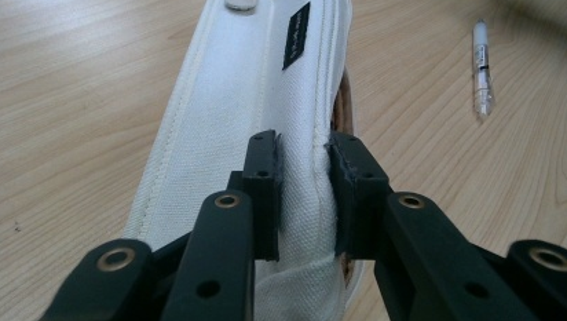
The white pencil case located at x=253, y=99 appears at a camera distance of 0.194 m.
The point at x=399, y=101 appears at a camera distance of 0.238 m.
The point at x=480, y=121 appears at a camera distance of 0.241 m.
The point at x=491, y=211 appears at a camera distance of 0.197 m.
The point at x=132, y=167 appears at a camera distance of 0.174 m.
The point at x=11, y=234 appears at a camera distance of 0.146 m.
